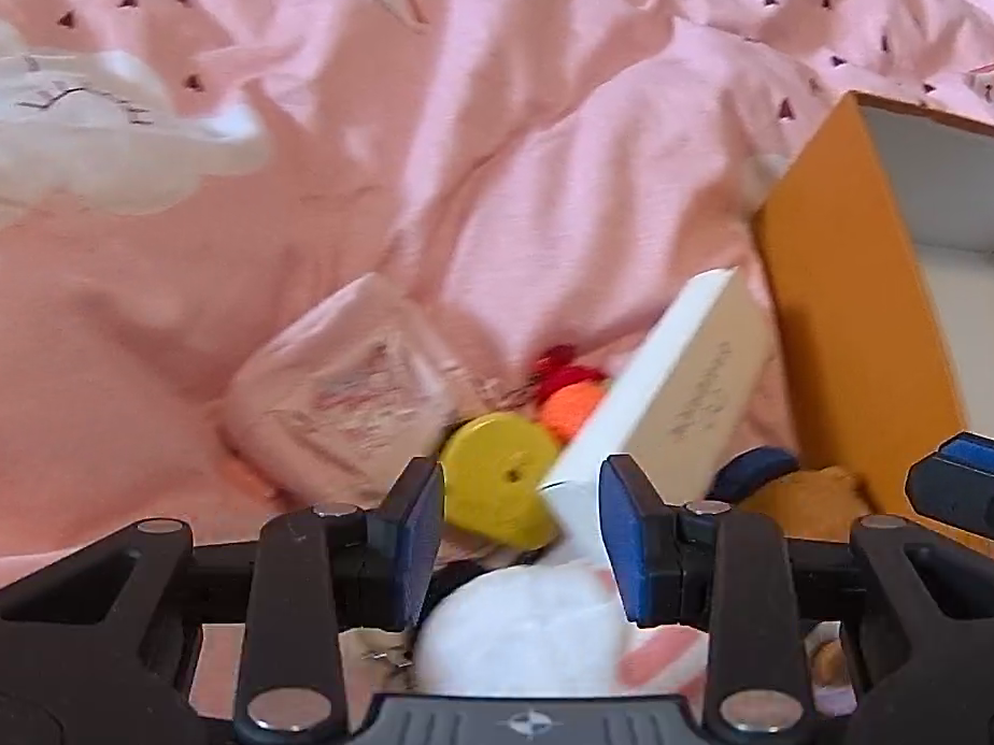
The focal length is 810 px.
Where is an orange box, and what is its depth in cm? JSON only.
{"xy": [952, 268], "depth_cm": 47.3}
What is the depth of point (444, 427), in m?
0.31
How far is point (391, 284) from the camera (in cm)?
32.6
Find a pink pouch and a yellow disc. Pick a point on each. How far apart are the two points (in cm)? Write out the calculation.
Pink pouch: at (360, 389), depth ≈ 30.7 cm
Yellow disc: at (498, 457), depth ≈ 29.9 cm
Offset in the image plane ≈ 5.9 cm
Depth offset = 30.7 − 29.9 = 0.8 cm
Straight-line distance = √(offset in the image plane² + depth offset²) = √(5.9² + 0.8²) = 6.0 cm
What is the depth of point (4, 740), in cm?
4.8
